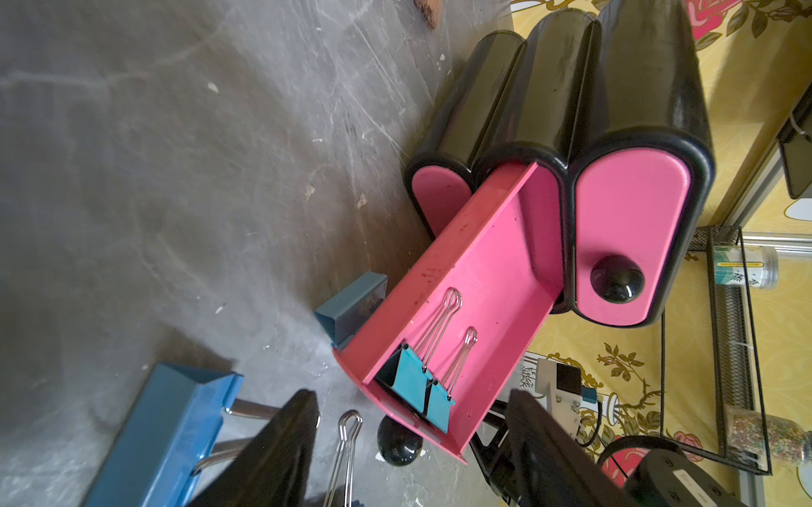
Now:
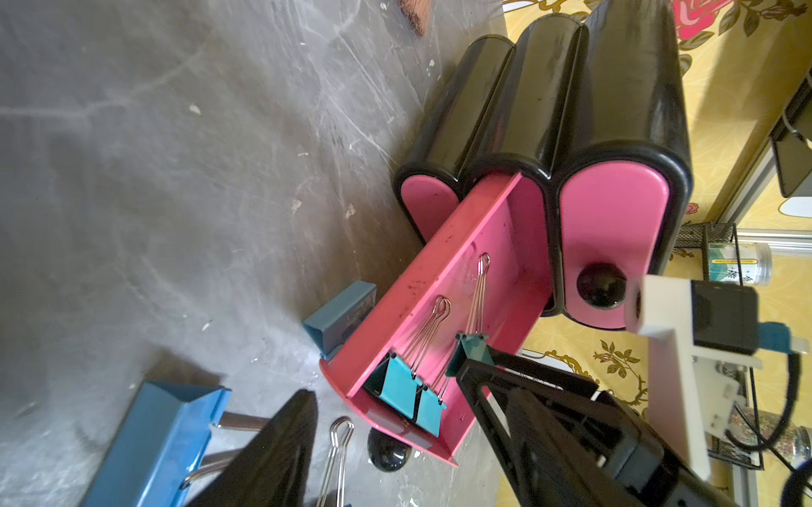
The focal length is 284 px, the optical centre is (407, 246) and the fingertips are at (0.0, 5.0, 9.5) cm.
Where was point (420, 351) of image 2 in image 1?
[431, 344]
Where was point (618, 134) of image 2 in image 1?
[639, 121]
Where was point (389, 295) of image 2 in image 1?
[402, 284]
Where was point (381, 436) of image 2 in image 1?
[393, 428]
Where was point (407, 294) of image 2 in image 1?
[421, 282]
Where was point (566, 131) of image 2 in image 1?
[582, 121]
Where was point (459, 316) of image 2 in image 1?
[469, 310]
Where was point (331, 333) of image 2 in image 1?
[342, 323]
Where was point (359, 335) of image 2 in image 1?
[372, 324]
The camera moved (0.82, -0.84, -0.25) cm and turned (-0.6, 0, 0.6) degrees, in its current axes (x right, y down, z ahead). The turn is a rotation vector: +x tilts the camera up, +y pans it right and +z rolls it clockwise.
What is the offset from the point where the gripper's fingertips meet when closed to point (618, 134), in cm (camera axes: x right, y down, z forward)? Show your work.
Match in image 1: (639, 121)
Lens distortion: small
With the camera's turn undone = (639, 121) rotated by (0.6, 0, -0.6) degrees = (639, 115)
Parallax in x = 639 - 618 = 21 px
Pixels from centre = 639 - 407 = 232 px
Depth = (focal length * move right - pixels from centre * move ahead) / parallax = (284 * 0.82 - 232 * (-0.25)) / 21 = (232.88 - (-58)) / 21 = 290.88 / 21 = 13.9 cm
Right of the camera ≈ 10.3 cm
Down from the camera ≈ -5.1 cm
Offset = (right, down, depth) - fingertips = (10.3, -5.1, 13.9) - (0.0, 5.0, 9.5) = (10.3, -10.1, 4.4) cm
Between the fingers? no
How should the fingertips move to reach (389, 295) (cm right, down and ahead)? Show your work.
Match in image 1: (402, 284)
Lens distortion: small
With the camera's turn undone = (402, 284) rotated by (0.6, 0, -0.6) degrees = (402, 281)
Parallax in y = 281 - 295 = -14 px
Pixels from centre = 281 - 246 = 35 px
Depth = (focal length * move down - pixels from centre * move ahead) / parallax = (284 * (-0.84) - 35 * (-0.25)) / (-14) = (-238.56 - (-8.75)) / (-14) = -229.81 / (-14) = 16.4 cm
Right of the camera = (x - centre x) * depth / focal length = (389 - 407) * 16.4 / 284 = -1.0 cm
Down from the camera = (y - centre y) * depth / focal length = (295 - 246) * 16.4 / 284 = 2.8 cm
Offset = (right, down, depth) - fingertips = (-1.0, 2.8, 16.4) - (0.0, 5.0, 9.5) = (-1.0, -2.2, 6.9) cm
Between the fingers? no
